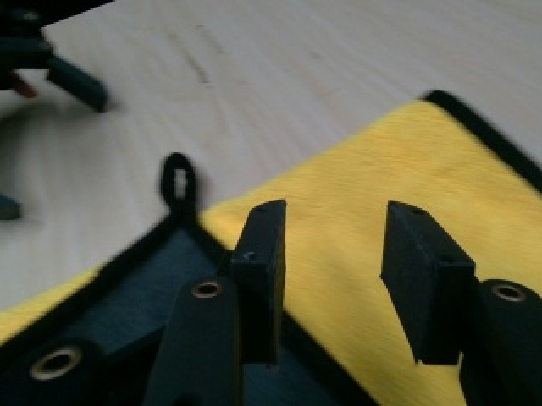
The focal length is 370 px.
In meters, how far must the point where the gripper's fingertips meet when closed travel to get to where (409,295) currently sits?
0.036

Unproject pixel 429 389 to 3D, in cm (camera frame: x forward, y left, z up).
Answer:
(13.3, -5.9, -7.0)

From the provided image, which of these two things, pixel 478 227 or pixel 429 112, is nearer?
pixel 478 227

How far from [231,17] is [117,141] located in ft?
0.526

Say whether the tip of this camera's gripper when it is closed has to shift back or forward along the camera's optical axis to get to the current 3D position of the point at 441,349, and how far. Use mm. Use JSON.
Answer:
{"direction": "back", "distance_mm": 39}

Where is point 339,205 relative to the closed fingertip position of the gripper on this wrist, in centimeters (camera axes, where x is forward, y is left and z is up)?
(8.1, -1.9, 0.5)

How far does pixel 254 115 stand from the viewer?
24.7cm

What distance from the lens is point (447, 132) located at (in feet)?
0.668

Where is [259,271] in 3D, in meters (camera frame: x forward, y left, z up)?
(0.073, 0.002, -0.013)

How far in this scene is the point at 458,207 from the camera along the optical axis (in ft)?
0.583

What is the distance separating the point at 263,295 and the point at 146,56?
301 millimetres

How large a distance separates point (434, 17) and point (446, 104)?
10.8 cm

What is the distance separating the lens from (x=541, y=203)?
16.9cm

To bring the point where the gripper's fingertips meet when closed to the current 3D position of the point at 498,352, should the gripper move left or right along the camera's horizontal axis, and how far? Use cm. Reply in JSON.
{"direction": "right", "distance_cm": 1.7}

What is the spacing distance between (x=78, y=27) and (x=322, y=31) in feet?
0.807

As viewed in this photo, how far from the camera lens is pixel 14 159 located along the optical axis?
268mm

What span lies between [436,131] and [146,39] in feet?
0.867

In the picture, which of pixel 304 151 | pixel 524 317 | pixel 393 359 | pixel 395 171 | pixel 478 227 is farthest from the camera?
pixel 304 151

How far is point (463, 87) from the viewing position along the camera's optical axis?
0.227m

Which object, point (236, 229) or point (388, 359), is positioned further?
point (236, 229)

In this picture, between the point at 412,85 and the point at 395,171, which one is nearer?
the point at 395,171

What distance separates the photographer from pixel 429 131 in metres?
0.207

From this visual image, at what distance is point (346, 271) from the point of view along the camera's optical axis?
6.62 inches

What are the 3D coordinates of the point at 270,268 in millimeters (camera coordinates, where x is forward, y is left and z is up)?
(73, 0, -13)

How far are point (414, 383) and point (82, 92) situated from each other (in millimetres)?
273

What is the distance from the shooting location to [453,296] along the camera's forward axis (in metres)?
0.069

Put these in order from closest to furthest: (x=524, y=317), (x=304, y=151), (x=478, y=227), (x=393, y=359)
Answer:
(x=524, y=317), (x=393, y=359), (x=478, y=227), (x=304, y=151)
